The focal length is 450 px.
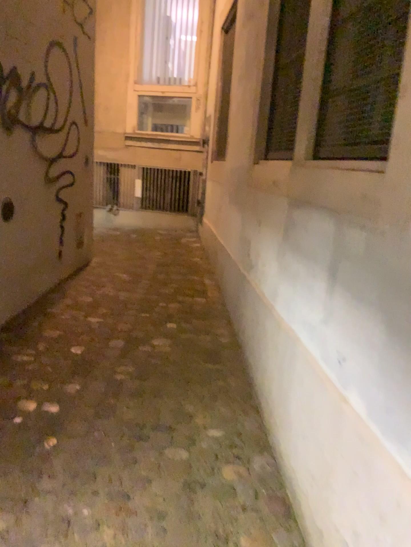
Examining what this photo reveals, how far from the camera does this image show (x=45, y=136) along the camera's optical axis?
2.95m

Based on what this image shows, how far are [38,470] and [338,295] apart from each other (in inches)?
48.6

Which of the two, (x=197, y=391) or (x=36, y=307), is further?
(x=36, y=307)

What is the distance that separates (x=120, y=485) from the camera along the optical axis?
1612mm

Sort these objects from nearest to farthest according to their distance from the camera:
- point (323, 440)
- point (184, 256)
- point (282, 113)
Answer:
point (323, 440), point (282, 113), point (184, 256)

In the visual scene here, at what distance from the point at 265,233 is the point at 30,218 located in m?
1.53

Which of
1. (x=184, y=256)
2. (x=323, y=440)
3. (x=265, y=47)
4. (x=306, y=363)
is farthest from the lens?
(x=184, y=256)

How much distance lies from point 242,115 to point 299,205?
154cm

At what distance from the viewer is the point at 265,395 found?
2.02 meters

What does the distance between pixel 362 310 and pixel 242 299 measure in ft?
5.09

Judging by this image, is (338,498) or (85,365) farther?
(85,365)

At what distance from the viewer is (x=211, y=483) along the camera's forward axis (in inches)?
65.2

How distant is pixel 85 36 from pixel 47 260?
175 cm

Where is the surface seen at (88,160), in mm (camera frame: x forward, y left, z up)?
(3783, 973, 894)

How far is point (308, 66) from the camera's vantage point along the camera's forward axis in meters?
1.71

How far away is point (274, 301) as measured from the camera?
2041 mm

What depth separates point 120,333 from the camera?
2760 millimetres

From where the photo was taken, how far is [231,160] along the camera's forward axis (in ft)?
10.9

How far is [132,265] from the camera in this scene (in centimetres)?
412

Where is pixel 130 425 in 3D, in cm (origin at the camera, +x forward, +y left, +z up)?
(193, 32, -67)

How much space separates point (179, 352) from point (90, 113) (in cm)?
222

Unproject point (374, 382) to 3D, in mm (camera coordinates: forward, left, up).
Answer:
(1066, -399, -270)

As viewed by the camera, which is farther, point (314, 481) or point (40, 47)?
point (40, 47)
